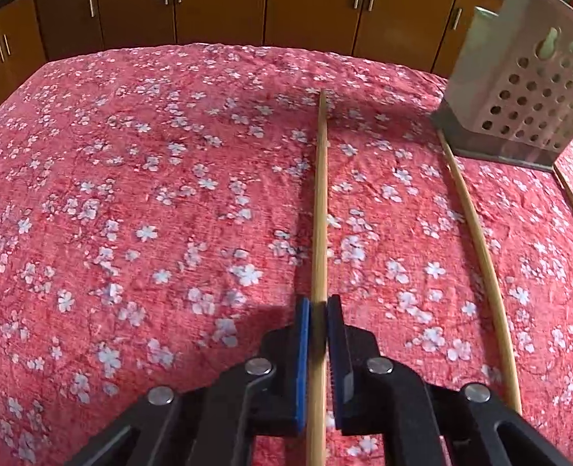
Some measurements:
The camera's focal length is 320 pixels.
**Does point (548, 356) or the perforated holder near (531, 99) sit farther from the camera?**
perforated holder near (531, 99)

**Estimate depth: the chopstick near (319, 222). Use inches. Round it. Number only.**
6

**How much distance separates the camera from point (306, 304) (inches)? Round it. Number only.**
4

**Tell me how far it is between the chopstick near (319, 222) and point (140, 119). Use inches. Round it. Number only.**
6

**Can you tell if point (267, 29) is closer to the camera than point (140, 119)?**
No.

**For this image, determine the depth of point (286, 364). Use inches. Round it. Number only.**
3

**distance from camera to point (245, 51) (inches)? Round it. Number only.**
11

